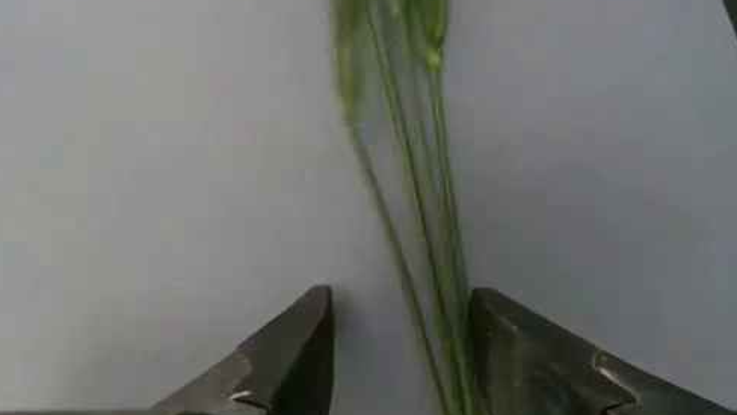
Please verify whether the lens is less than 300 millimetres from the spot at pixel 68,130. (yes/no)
yes
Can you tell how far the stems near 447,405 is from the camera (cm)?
11.2 centimetres
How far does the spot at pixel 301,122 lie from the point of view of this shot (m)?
0.123 metres
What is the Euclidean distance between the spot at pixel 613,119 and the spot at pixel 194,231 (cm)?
11.0 centimetres
